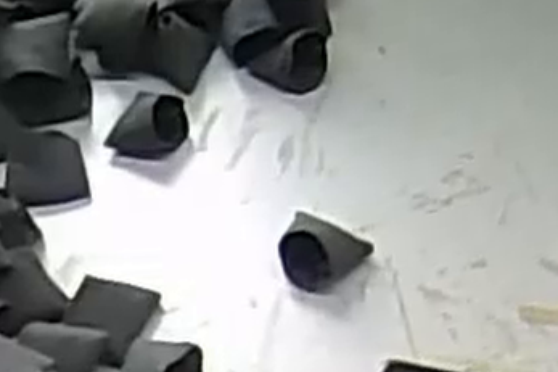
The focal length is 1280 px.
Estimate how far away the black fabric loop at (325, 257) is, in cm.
62.7
